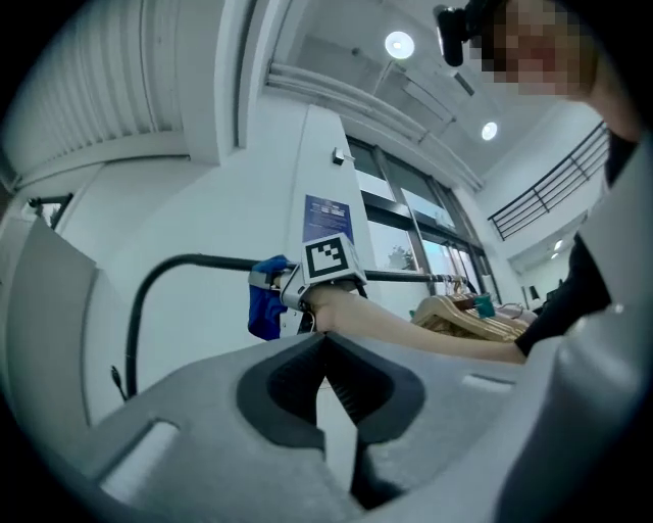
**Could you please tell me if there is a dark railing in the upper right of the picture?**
Yes, there is.

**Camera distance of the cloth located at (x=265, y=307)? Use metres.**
0.242

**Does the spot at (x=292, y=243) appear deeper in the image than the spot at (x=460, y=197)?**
No

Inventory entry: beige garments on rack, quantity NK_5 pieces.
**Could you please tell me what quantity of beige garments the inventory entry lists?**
The entry lists NK_5 pieces.

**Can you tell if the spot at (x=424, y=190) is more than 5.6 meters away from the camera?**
No

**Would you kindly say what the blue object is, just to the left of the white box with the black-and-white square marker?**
It is a piece of blue fabric.

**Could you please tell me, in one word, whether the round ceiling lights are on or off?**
On

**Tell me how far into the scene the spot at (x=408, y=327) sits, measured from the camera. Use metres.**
0.167

